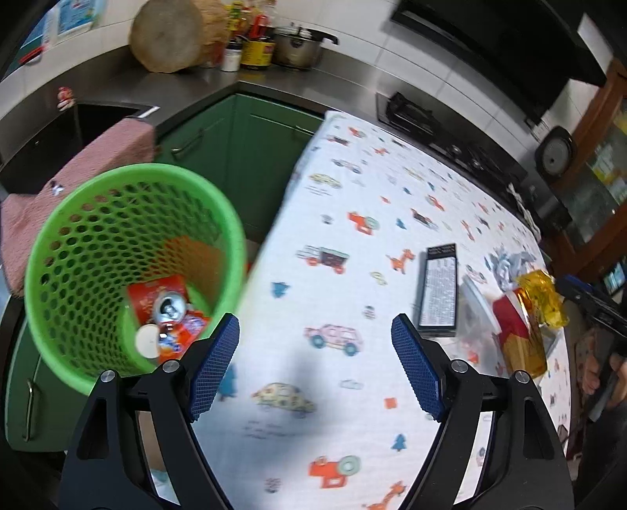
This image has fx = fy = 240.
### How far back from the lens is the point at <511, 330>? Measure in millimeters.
245 millimeters

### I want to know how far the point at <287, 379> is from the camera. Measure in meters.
0.180 meters

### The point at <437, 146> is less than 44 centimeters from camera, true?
No

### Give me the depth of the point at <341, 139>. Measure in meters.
0.447 meters

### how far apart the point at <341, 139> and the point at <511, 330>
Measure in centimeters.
45.2 centimeters

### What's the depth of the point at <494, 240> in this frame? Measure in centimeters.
43.6 centimeters

